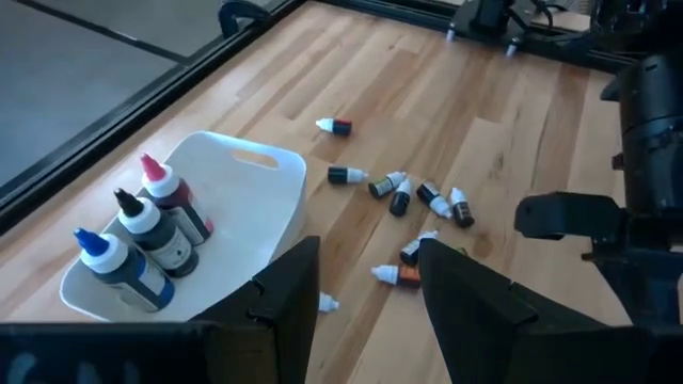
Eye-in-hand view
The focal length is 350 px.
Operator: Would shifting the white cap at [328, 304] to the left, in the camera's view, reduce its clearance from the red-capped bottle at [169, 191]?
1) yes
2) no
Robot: 1) yes
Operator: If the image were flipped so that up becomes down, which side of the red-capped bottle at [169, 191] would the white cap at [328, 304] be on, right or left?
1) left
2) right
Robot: 2) right
